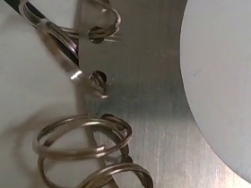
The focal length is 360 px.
<question>Camera-to-plate near <153, 79> range? No need to be exact.</question>
<answer>~0.10 meters</answer>
<question>How far off is the surface at <159, 4> from whoever took this picture? No need to be exact.</question>
<answer>~0.10 meters</answer>
<question>What depth does the camera see the surface at <66, 61> at? No need to be exact.</question>
<answer>~0.10 meters</answer>
<question>Report the depth value at the surface at <189, 89>. No need to be exact.</question>
<answer>~0.10 meters</answer>
<question>What's the length of the vector from the plate near <153, 79> to the surface at <231, 4>? No need to be exact.</question>
<answer>~0.03 meters</answer>
<question>What depth would a depth sensor at the camera report for the surface at <198, 37>? No need to be exact.</question>
<answer>~0.10 meters</answer>
